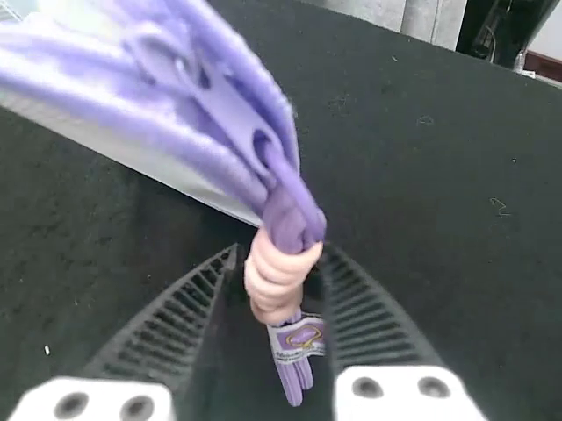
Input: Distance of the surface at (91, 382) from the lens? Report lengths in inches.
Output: The depth is 3.0 inches.
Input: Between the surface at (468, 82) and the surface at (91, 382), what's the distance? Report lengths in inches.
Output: Straight line: 14.6 inches.
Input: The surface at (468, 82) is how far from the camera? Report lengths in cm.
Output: Estimated at 35.1 centimetres.
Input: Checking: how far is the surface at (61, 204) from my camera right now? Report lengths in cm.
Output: It's roughly 26.0 centimetres from the lens.
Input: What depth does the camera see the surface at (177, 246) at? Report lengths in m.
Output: It's 0.246 metres away.
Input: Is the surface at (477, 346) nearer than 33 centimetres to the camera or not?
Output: yes
